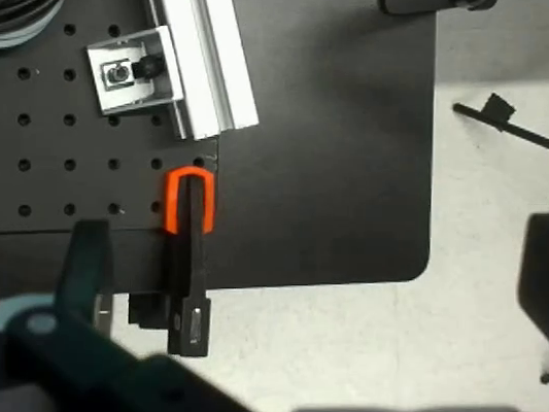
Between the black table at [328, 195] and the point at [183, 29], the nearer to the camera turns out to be the point at [183, 29].
